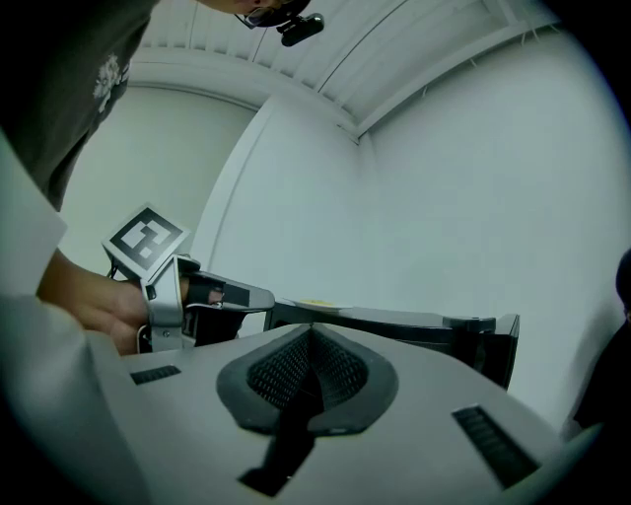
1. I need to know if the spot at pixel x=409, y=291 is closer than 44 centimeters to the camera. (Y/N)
N
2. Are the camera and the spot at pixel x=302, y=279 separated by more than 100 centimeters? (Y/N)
N
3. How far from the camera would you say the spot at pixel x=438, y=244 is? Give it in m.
Looks like 0.706 meters.
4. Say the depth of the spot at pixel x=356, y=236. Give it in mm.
Roughly 1075 millimeters from the viewpoint.
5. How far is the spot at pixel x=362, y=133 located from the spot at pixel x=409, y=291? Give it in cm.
It's about 160.2 centimeters.
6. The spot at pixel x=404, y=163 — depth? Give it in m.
0.954 meters from the camera.
